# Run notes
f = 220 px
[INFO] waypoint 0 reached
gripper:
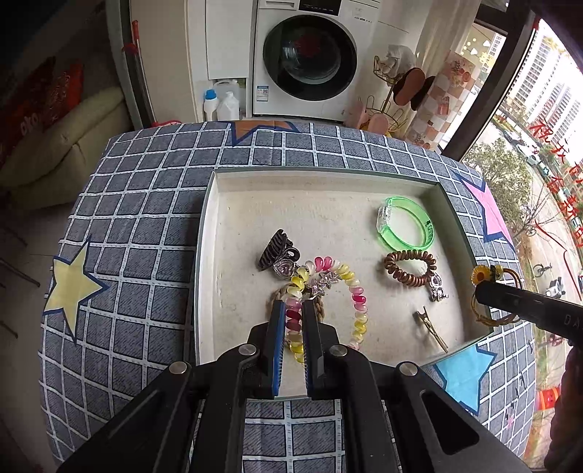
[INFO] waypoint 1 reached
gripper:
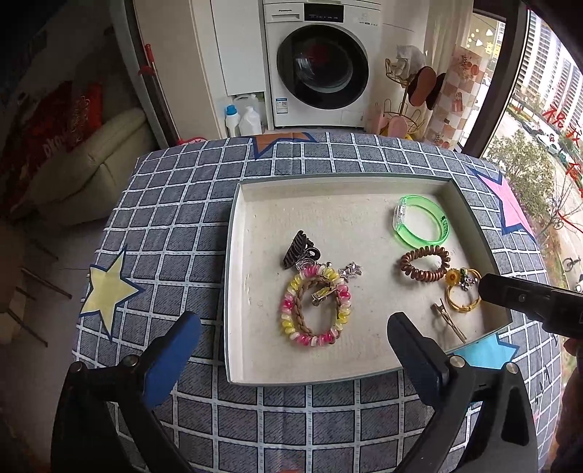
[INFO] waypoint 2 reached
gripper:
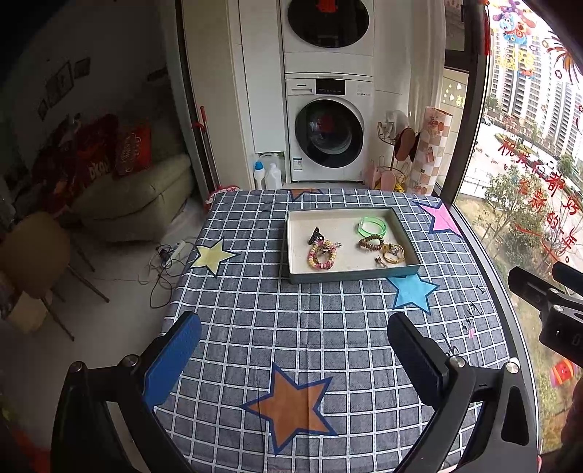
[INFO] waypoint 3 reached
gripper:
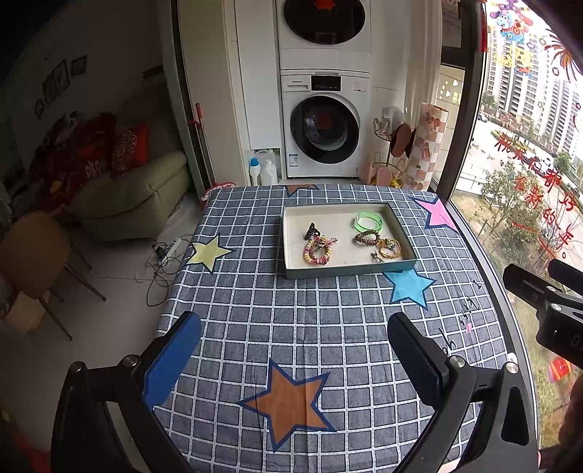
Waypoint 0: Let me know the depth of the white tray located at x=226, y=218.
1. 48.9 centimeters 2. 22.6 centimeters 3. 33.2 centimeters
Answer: 2
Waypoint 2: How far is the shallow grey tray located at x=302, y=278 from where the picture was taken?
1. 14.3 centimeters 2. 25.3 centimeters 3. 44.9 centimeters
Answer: 3
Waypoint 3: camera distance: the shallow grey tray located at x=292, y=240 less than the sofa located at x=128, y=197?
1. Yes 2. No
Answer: 1
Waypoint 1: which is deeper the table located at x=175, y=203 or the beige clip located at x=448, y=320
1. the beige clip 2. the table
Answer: 2
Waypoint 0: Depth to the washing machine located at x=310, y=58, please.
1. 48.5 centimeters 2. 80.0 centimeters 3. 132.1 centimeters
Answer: 2
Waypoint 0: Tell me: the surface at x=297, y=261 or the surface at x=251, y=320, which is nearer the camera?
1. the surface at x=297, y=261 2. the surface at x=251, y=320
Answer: 2
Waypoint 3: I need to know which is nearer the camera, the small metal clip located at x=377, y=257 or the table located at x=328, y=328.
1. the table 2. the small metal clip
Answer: 1
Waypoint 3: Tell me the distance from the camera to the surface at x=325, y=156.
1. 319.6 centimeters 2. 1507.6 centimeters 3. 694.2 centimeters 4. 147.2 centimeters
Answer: 4
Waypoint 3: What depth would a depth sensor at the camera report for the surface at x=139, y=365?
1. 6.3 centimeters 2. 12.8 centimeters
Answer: 1
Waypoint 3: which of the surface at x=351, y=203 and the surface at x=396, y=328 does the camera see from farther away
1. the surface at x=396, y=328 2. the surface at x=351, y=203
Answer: 2
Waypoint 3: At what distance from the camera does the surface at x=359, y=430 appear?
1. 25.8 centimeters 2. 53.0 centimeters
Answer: 1
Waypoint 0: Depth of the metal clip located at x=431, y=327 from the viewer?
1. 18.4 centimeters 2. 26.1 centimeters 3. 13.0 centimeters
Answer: 1
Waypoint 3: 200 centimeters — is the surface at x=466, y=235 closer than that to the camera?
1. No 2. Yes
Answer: 2
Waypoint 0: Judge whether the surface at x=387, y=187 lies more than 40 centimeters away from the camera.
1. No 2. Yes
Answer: 1
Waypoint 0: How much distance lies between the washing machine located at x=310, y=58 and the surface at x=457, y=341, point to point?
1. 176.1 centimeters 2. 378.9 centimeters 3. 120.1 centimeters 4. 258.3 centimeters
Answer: 3
